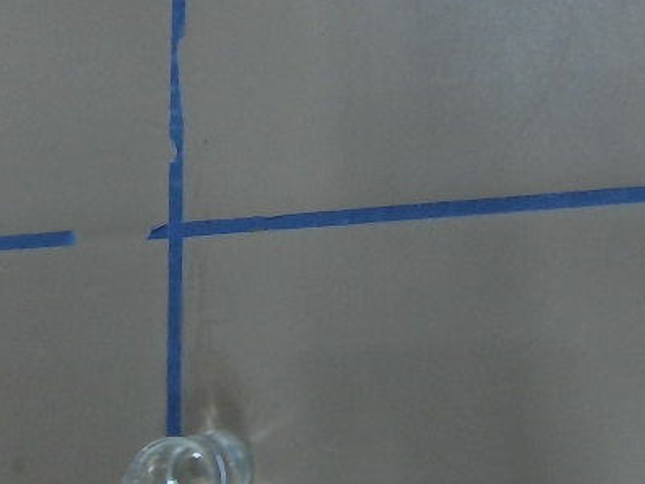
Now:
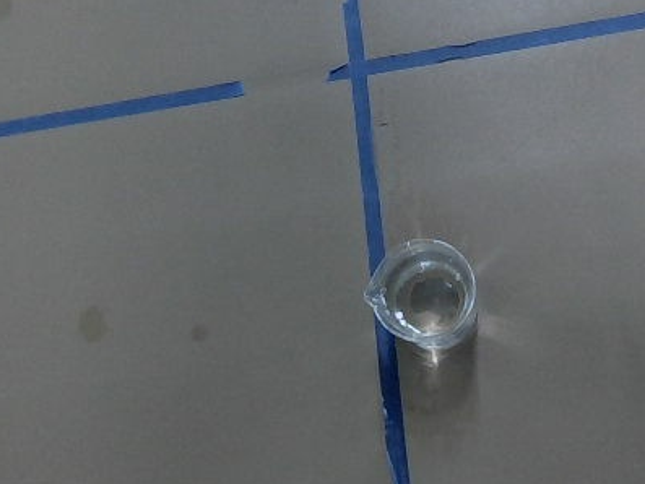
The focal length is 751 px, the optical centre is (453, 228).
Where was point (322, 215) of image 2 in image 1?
[129, 370]
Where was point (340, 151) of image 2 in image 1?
[151, 309]
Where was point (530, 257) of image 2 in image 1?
[310, 429]
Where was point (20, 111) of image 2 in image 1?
out of view
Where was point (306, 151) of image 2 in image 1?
[121, 306]
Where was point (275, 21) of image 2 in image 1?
[106, 175]
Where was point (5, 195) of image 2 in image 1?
out of view
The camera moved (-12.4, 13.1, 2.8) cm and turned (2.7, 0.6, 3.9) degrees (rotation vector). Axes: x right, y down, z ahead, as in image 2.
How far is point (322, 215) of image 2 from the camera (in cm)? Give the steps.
Match in image 1: (129, 370)
Lens distortion: small
Without the rotation = (129, 370) rotated by (-2.7, -0.6, -3.9) degrees = (128, 430)
Shift in y = 430 - 215 = 215 px
Pixels from centre = 430 - 228 = 202 px
Depth = (focal length * move down - pixels from centre * move ahead) / shift = (751 * 13.1 - 202 * 2.8) / 215 = (9838.1 - 565.6) / 215 = 9272.5 / 215 = 43.1 cm
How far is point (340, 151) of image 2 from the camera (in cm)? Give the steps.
Match in image 1: (151, 309)
Lens distortion: small
Without the rotation = (151, 309) rotated by (-2.7, -0.6, -3.9) degrees = (147, 366)
Shift in y = 366 - 151 = 215 px
Pixels from centre = 366 - 228 = 138 px
Depth = (focal length * move down - pixels from centre * move ahead) / shift = (751 * 13.1 - 138 * 2.8) / 215 = (9838.1 - 386.4) / 215 = 9451.7 / 215 = 44.0 cm
